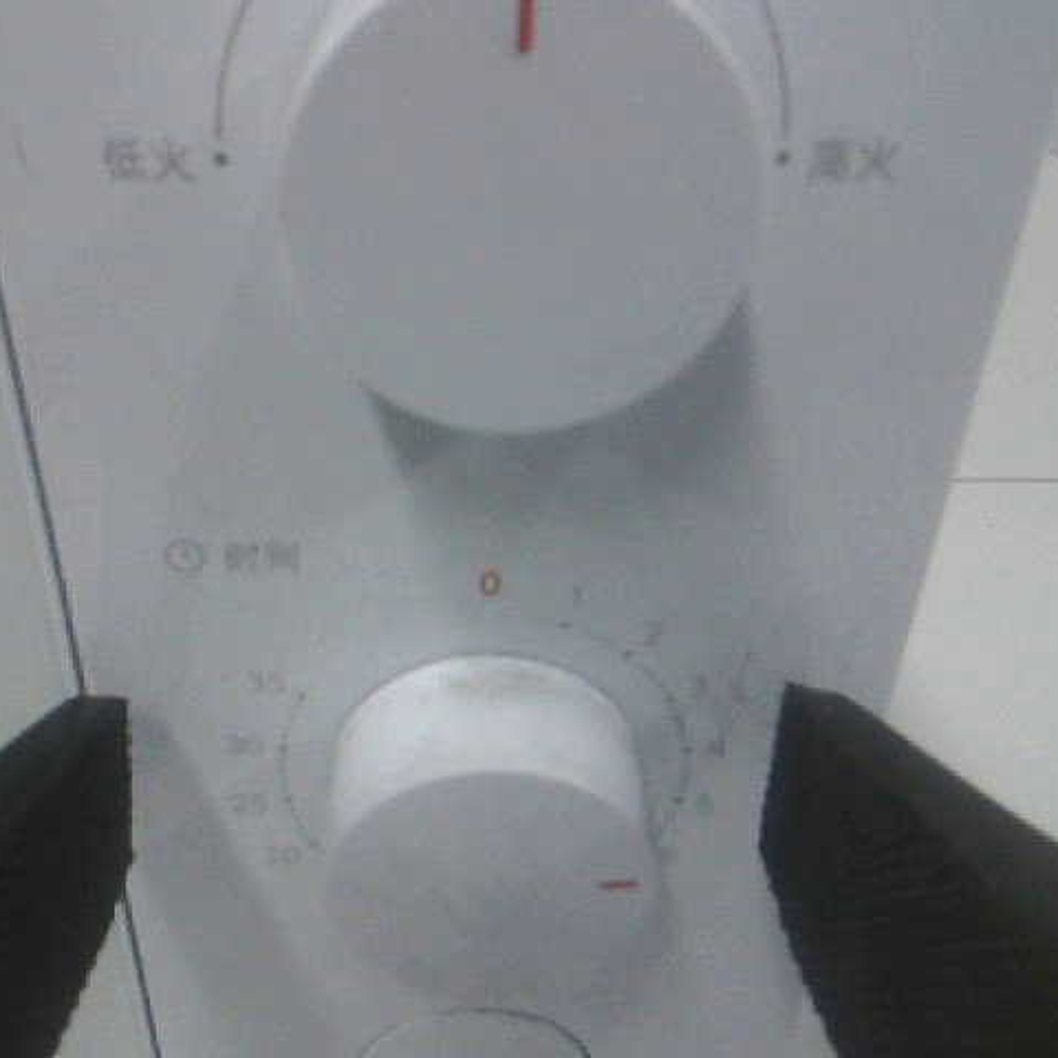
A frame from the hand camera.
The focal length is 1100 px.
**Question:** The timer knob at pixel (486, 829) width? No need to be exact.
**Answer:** Approximately 3 cm.

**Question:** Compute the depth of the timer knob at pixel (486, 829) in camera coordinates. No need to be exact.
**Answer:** 11 cm.

